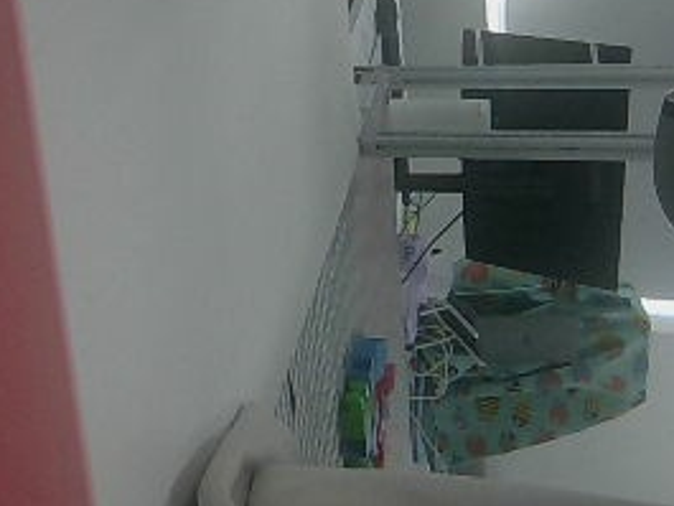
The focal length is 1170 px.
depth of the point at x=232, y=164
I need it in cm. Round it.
About 102 centimetres.
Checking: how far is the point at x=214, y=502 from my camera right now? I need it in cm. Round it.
About 86 centimetres.
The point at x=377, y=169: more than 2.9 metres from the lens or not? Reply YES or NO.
NO.
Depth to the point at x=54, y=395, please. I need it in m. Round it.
About 0.44 metres.
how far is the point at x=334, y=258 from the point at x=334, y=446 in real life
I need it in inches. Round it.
About 10 inches.
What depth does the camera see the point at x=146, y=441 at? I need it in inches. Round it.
About 32 inches.
